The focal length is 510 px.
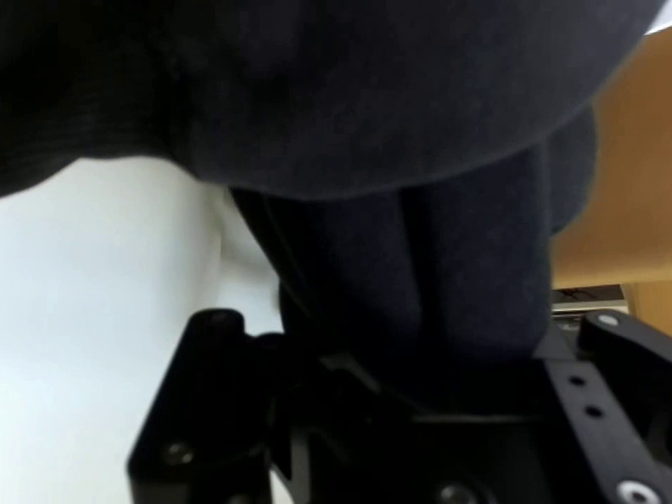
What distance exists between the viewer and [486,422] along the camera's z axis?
9.7 cm

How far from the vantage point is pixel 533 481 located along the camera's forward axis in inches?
3.23

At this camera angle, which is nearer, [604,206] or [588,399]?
[588,399]

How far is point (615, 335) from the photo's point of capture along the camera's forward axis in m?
0.12

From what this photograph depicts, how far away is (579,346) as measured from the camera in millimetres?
127

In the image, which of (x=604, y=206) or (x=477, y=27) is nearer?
(x=477, y=27)

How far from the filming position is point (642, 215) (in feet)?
1.11

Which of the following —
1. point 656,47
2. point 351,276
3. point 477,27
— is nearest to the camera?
point 477,27

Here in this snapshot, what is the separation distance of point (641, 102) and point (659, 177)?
48mm

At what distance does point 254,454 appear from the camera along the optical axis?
0.299 feet

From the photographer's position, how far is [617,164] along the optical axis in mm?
339

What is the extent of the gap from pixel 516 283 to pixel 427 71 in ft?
0.15

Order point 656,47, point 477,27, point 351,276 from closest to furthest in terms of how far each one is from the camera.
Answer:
point 477,27, point 351,276, point 656,47

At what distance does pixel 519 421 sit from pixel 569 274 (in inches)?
12.21

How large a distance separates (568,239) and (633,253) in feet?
0.14

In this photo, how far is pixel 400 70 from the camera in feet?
0.20

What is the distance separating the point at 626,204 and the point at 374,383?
31.0cm

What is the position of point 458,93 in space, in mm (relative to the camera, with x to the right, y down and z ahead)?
(15, -19, 63)

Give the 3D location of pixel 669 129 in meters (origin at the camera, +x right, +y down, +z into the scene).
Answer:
(0.205, -0.076, 0.319)

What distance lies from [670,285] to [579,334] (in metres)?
0.52

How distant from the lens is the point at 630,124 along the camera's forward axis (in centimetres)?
33.0

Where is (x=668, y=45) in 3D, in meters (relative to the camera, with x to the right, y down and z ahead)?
(0.199, -0.124, 0.310)
